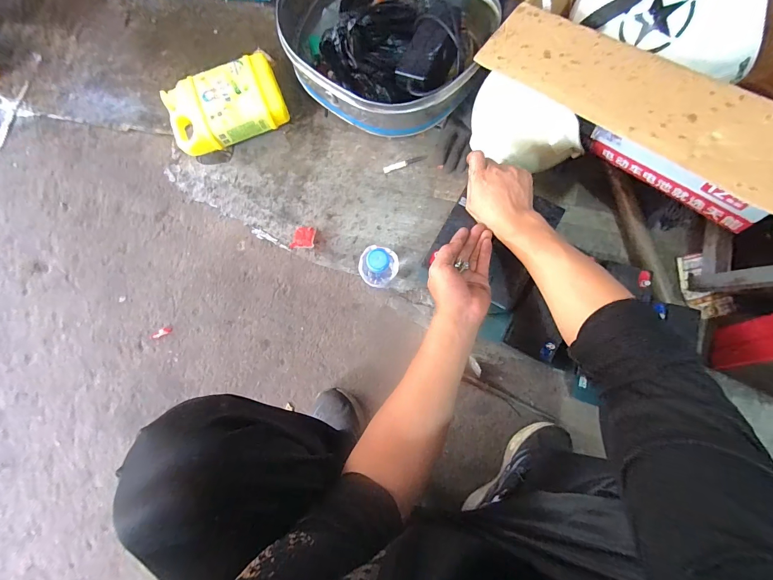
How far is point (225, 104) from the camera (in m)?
0.639
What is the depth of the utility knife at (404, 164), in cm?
69.0
